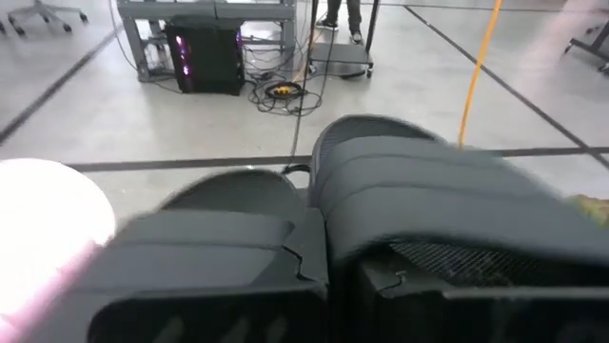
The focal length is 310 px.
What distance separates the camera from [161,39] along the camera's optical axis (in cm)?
231.4

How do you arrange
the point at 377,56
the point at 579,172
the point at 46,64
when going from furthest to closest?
the point at 377,56 > the point at 46,64 > the point at 579,172

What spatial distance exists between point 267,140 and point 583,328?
6.203 feet

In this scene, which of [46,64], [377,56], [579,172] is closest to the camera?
[579,172]

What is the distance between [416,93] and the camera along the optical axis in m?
2.49

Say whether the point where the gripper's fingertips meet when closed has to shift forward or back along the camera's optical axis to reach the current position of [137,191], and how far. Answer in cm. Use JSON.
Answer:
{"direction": "forward", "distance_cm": 140.3}

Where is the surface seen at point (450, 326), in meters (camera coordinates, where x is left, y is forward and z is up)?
(-0.017, 0.037, -0.018)

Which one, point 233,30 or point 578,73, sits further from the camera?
point 578,73

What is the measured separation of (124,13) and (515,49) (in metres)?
3.88

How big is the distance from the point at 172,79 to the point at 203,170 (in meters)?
1.13

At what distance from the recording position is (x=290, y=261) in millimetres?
70

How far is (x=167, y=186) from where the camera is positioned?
5.103 ft

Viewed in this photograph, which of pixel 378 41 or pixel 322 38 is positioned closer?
pixel 322 38

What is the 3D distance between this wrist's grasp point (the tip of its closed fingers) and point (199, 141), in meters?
1.86

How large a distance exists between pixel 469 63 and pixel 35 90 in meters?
3.66

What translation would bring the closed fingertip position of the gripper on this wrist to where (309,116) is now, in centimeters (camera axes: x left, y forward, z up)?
(-0.9, 201.8, 41.6)

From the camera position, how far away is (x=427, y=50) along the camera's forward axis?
323.8cm

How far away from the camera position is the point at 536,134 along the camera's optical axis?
7.128 ft

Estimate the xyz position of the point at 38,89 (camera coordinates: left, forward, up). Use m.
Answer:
(1.862, 2.113, 0.591)

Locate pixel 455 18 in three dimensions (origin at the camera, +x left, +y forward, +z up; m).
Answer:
(-2.045, 4.204, 2.143)

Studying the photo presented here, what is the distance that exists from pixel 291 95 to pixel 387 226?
2.29 m

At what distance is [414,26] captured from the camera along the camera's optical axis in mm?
3802

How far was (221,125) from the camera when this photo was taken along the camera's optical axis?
1.98 metres

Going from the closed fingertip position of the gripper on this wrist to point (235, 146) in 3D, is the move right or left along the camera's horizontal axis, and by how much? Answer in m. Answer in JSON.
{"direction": "left", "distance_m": 0.434}

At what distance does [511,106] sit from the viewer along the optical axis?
2468mm

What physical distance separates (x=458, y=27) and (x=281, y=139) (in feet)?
10.99

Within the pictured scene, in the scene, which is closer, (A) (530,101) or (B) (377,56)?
(A) (530,101)
